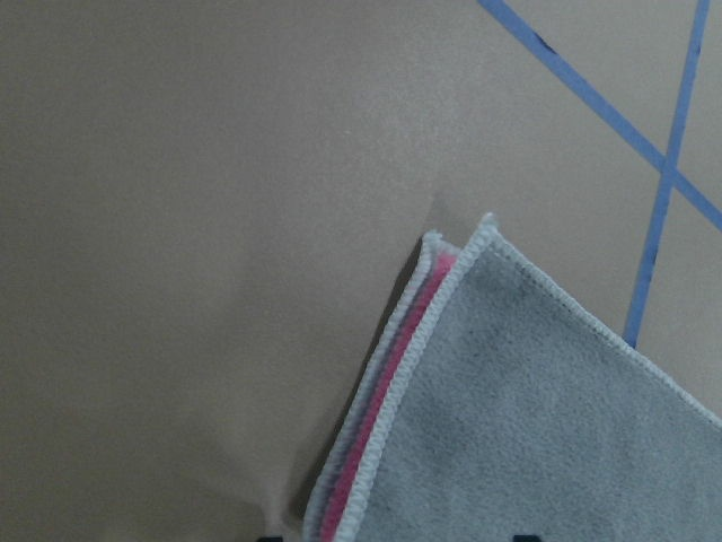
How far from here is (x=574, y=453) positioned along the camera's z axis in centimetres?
21.2

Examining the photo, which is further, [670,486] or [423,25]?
[670,486]

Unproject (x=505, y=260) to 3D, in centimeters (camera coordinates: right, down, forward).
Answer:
(5.5, -0.5, 20.0)

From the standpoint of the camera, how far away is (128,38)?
0.487ft

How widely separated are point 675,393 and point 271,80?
230mm

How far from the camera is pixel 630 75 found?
258 millimetres

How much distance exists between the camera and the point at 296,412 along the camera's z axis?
0.535 ft

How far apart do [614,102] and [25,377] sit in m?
0.261

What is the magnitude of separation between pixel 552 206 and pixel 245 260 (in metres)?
0.135

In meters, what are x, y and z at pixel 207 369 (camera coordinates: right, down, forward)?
(-0.045, 0.028, 0.152)

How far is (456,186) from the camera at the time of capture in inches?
7.84

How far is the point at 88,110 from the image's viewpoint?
0.467ft

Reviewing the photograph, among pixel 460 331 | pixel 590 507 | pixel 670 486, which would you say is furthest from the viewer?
pixel 670 486

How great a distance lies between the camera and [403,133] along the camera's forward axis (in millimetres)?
190

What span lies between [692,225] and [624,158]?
0.194ft

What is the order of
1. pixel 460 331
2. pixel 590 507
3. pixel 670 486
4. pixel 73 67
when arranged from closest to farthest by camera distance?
pixel 73 67, pixel 460 331, pixel 590 507, pixel 670 486

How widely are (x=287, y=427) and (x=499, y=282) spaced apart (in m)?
0.095

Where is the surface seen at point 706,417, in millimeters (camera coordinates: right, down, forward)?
(173, 72, 260)

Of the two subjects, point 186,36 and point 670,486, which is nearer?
point 186,36

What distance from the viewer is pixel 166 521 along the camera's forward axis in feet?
0.471

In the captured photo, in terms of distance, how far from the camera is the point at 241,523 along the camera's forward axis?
0.501 feet

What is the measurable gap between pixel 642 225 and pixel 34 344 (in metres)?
0.252

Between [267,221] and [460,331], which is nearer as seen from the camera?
[267,221]
